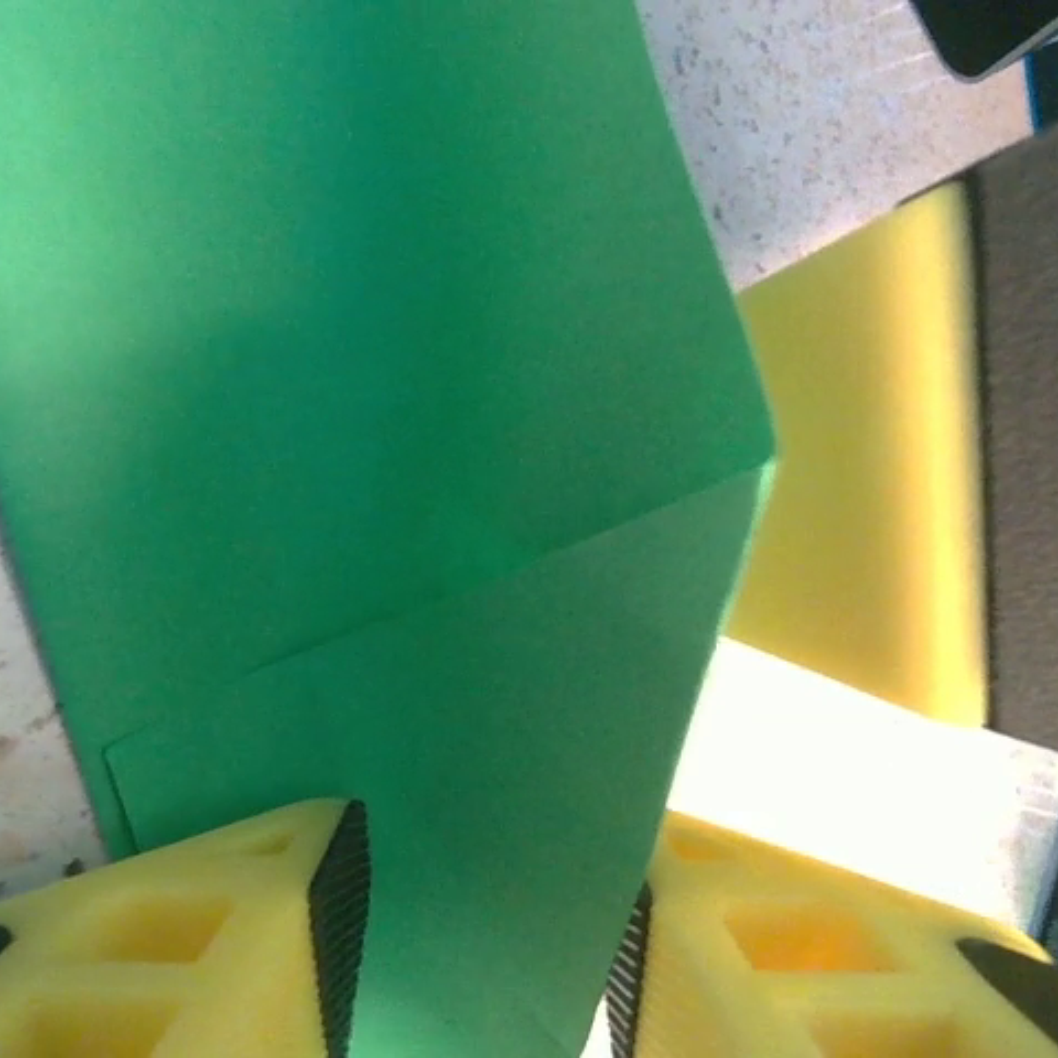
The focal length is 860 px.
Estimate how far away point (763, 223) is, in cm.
20.3
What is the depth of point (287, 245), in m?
0.082
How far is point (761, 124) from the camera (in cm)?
20.6
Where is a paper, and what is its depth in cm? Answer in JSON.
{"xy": [338, 375], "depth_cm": 8.2}
